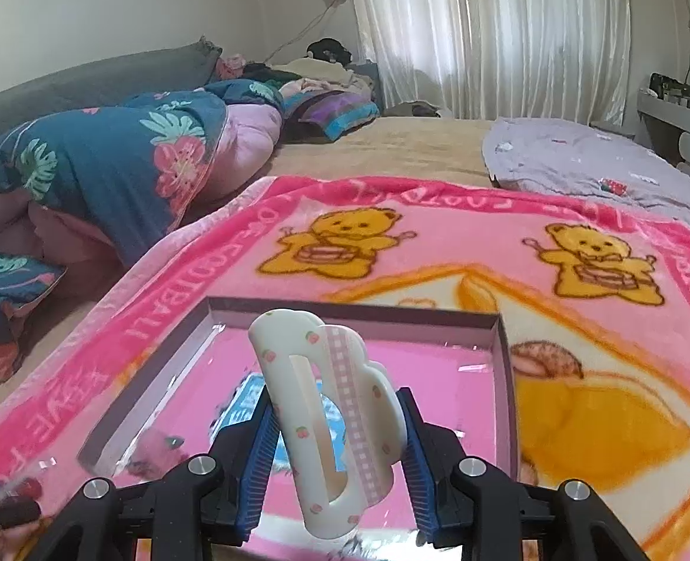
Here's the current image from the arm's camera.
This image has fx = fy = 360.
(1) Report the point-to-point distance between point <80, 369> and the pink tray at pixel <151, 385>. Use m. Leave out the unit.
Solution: 0.165
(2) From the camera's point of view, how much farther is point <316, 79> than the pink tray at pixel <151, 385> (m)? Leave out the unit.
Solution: 1.672
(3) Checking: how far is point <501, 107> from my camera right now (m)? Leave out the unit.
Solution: 2.178
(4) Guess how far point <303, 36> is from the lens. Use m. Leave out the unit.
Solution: 2.327
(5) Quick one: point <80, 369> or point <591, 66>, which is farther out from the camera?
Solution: point <591, 66>
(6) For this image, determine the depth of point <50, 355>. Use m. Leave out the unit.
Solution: 0.370
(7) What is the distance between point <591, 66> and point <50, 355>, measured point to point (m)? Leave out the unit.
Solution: 3.044
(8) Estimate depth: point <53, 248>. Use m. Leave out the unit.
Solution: 0.487
